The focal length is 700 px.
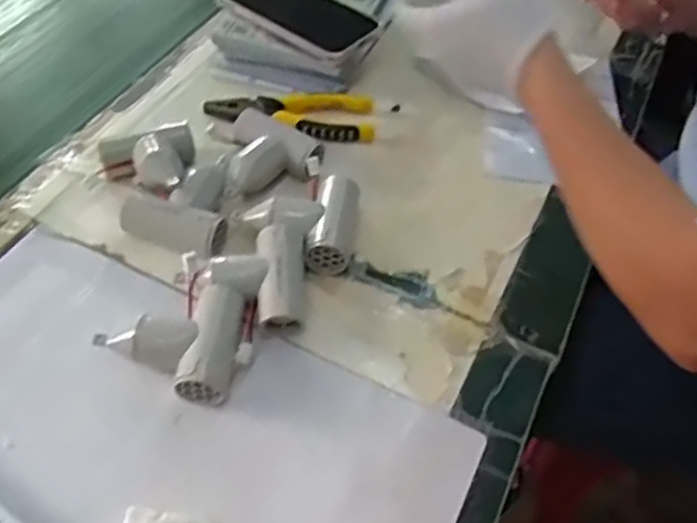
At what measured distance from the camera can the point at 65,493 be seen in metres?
0.412

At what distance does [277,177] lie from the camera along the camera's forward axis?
1.909ft

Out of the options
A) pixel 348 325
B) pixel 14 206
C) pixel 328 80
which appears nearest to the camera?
pixel 348 325

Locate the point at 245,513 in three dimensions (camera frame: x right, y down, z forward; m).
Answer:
(-0.062, 0.151, 0.416)

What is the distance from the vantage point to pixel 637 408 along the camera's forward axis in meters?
0.627

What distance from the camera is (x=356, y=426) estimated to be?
0.457 metres

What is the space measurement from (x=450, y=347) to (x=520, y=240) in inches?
4.81

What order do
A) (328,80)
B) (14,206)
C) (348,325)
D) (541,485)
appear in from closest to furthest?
(348,325)
(14,206)
(328,80)
(541,485)

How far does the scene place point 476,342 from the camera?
0.504m

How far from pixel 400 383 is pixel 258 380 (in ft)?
0.317

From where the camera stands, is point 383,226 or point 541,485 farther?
point 541,485

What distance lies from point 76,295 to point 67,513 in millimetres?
160

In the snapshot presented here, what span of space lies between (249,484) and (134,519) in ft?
0.229

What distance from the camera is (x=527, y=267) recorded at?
555 mm

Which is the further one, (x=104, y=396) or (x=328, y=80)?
(x=328, y=80)

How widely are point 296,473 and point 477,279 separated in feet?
0.672

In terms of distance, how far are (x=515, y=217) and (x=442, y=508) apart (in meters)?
0.256

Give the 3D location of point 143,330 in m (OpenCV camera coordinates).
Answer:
(-0.134, 0.045, 0.451)

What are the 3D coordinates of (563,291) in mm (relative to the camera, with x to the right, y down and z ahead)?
(165, 23, 543)

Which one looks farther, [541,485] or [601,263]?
[541,485]

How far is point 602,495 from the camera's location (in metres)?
0.999

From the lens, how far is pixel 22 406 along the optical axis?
1.455 feet

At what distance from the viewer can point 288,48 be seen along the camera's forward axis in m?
0.652
